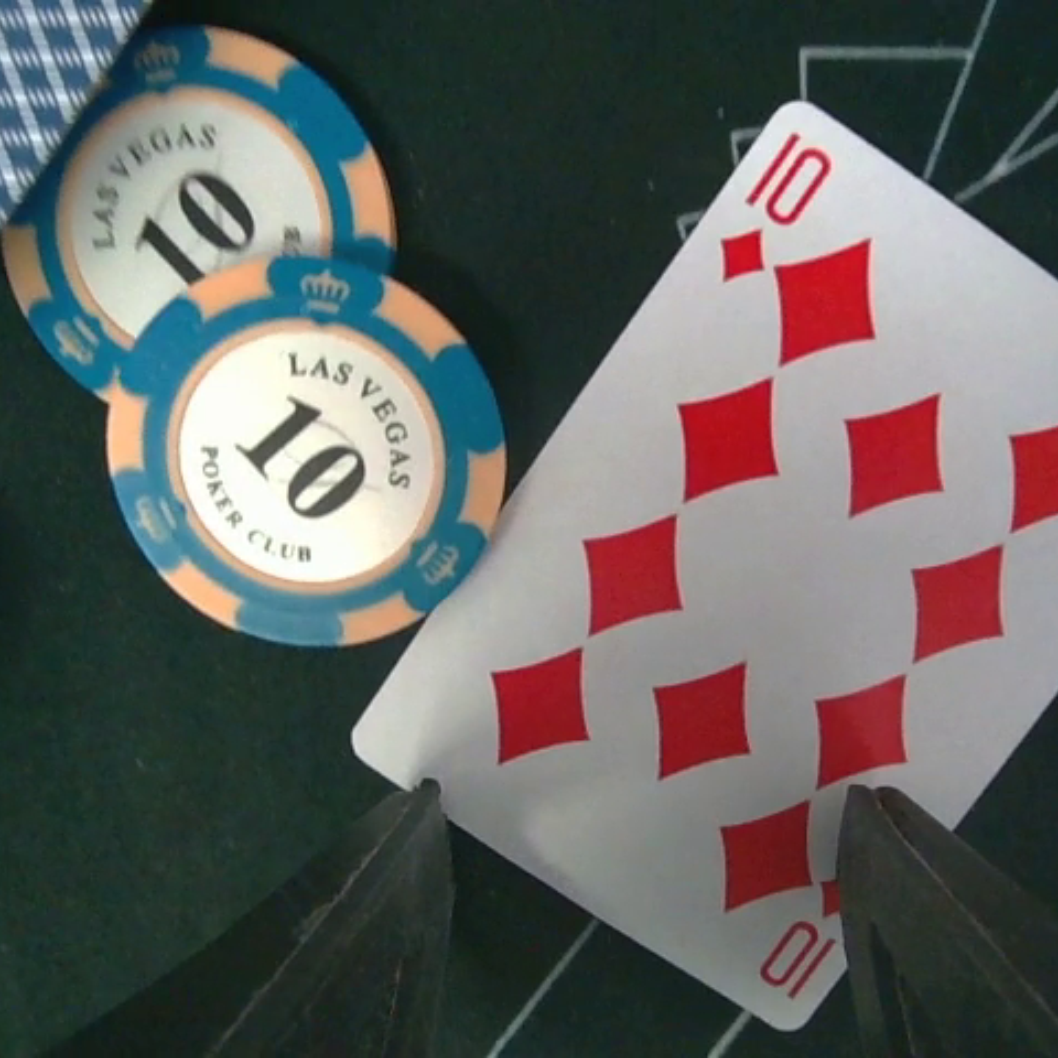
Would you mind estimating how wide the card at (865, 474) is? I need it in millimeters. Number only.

61

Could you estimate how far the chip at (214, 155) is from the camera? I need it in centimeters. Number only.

8.6

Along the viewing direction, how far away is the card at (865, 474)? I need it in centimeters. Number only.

9.2

